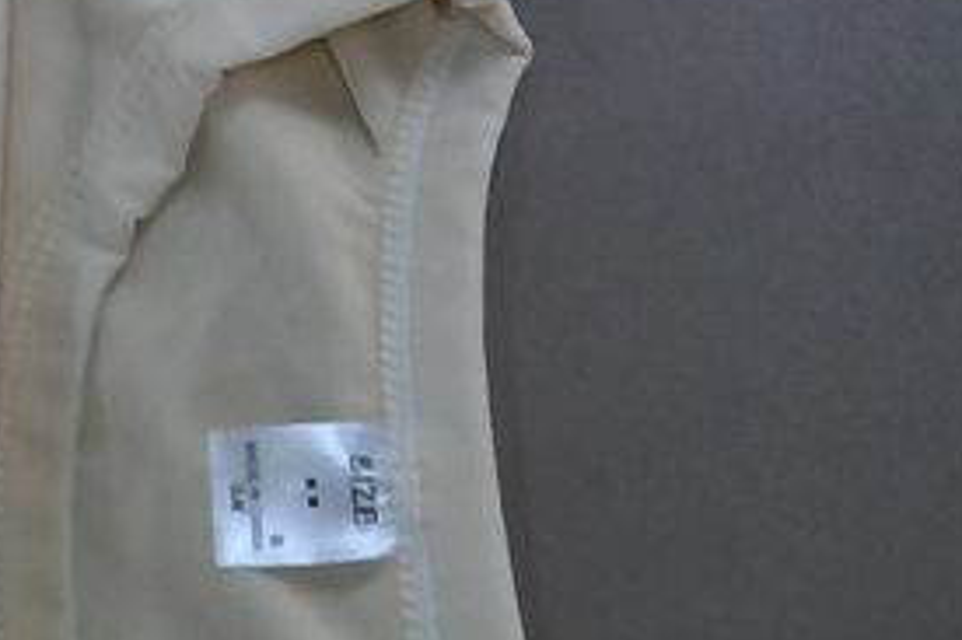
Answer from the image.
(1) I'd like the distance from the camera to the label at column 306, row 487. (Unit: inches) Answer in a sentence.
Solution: The label at column 306, row 487 has a depth from the camera of 9.1 inches.
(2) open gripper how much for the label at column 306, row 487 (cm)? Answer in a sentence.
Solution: Measured across, the label at column 306, row 487 comes to 2.6 centimetres.
